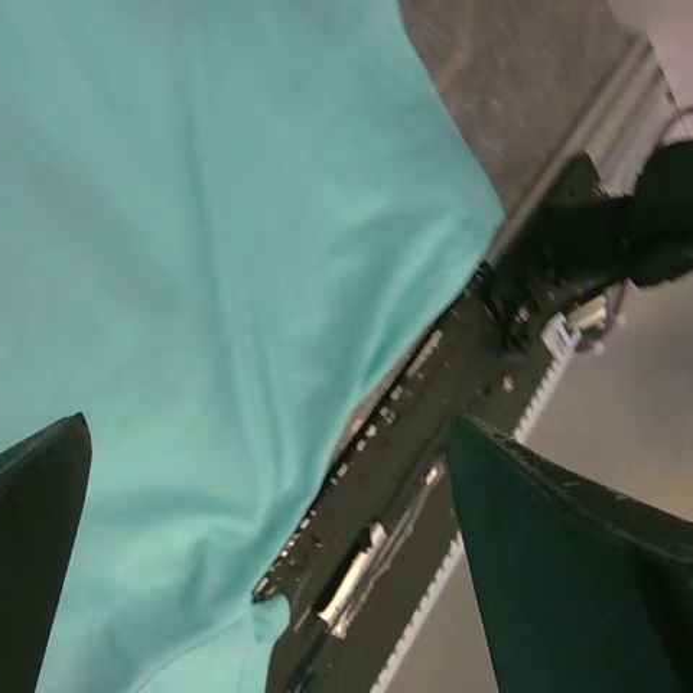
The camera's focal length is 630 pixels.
The fabric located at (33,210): how far in front of the fingers, along the direction the hand points, in m? 0.152
The fabric right of the gripper? No
